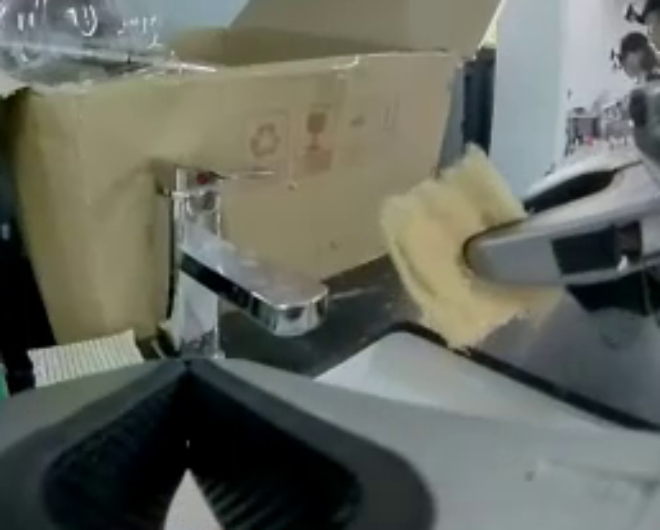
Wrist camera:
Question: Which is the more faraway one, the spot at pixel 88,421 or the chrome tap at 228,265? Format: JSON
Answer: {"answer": "chrome tap at 228,265"}

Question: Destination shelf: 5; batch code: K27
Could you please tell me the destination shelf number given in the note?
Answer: Shelf 5

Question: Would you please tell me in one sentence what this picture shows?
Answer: A robot gripper on the right holds a pale yellow, cloth-like piece near a chrome tap, with an open cardboard box behind and part of another gripper in the foreground.

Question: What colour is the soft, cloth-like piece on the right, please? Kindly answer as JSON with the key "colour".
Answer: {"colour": "pale yellow"}

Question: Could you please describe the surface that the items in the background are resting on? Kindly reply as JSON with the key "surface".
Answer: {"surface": "dark countertop"}

